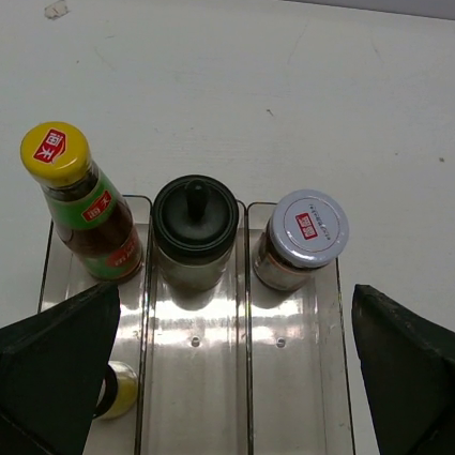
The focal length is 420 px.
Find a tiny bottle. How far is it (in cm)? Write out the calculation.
Pixel: (305, 236)
Edge pixels: (267, 225), (334, 259)
Size in pixels = sqrt((334 - 267)**2 + (259 - 225)**2) = 75 px
Actual size ~ 5.7 cm
Distance = focal length * actual size / size in pixels = 420 * 5.7 / 75 = 31.9 cm
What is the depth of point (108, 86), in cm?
44.7
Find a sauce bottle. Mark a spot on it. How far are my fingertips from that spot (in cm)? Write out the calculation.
Where the fingertips would meet: pixel (233, 292), depth ~ 14.9 cm
Sauce bottle: pixel (91, 214), depth ~ 25.4 cm
Ahead = object depth - fingertip depth = 25.4 - 14.9 = 10.5 cm
Right of the fingertips ~ -9.0 cm
Down from the fingertips ~ -3.5 cm
Distance = sqrt(ahead**2 + right**2 + down**2) = sqrt(10.5**2 + (-9.0)**2 + (-3.5)**2) = 14.3 cm
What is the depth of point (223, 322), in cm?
38.5
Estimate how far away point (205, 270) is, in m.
0.327
